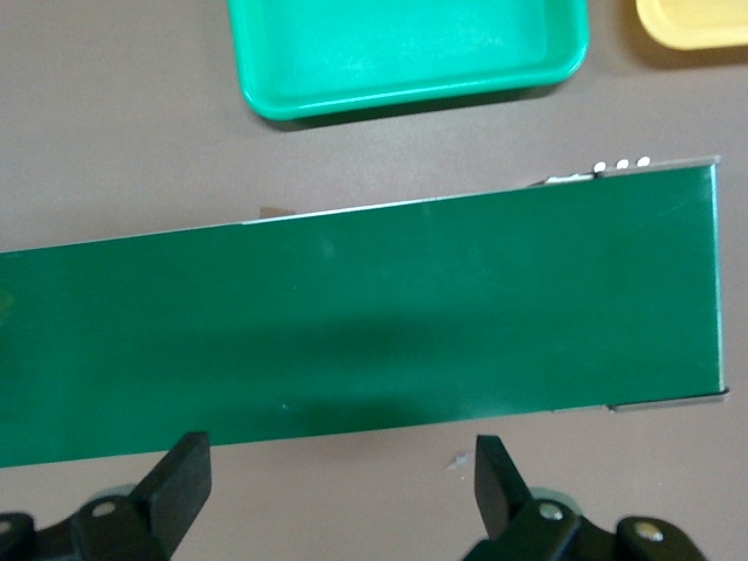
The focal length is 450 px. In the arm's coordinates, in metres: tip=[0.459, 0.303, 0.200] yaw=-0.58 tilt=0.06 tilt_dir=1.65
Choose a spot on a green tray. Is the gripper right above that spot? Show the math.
Green tray: at (318, 57)
Going straight down, the gripper lands at: (366, 358)
Gap right in the picture ≈ -0.037 m
Gap up in the picture ≈ 0.221 m
Picture right, in the arm's axes = (cos(yaw), sin(yaw)) = (cos(-0.58), sin(-0.58)) = (0.836, -0.548)
Picture up, in the arm's axes = (-sin(yaw), cos(yaw)) = (0.548, 0.836)
Move = gap right × picture right + gap up × picture up = -0.037 × (0.836, -0.548) + 0.221 × (0.548, 0.836) = (0.090, 0.205) m
New position = tip + move = (0.459, 0.303) + (0.090, 0.205) = (0.549, 0.508) m
Distance to move = √(0.090² + 0.205²) = 0.224 m
Lined up (within 0.02 m)? 0.224 ≥ 0.02, so no
